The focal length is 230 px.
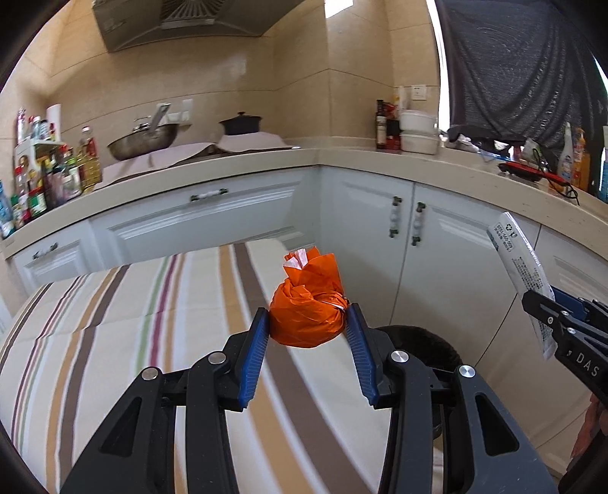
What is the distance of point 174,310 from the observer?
0.965ft

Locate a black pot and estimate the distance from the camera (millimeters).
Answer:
(240, 124), 830 millimeters

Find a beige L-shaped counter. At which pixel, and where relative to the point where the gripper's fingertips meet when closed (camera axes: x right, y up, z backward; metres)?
(342, 156), offset (0.111, 0.348, -0.557)

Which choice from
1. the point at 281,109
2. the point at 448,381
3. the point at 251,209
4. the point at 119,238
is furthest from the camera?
the point at 281,109

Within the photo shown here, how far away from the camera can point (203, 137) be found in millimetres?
997

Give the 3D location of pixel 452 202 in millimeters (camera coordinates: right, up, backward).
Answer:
(336, 123, -456)

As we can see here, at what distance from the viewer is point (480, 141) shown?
26.78 inches

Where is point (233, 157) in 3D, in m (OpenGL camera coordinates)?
(-0.218, 0.288, -0.622)

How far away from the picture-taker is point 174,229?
2.026 ft

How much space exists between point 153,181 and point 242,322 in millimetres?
504

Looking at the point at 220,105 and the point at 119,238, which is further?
the point at 220,105

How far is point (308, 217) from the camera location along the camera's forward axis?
88.6 centimetres

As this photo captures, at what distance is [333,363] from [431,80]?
1225 mm

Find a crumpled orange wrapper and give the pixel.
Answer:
(310, 308)

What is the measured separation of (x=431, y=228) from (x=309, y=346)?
537 millimetres

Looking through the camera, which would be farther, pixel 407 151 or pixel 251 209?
pixel 407 151

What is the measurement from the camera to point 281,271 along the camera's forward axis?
38.8cm

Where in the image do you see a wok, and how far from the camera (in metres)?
[143, 143], 0.588 metres

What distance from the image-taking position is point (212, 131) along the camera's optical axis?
101.1 cm

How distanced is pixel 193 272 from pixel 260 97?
113.3 centimetres

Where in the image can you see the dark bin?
(426, 346)

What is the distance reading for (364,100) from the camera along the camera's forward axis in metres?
0.879

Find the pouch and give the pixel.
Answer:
[521, 266]
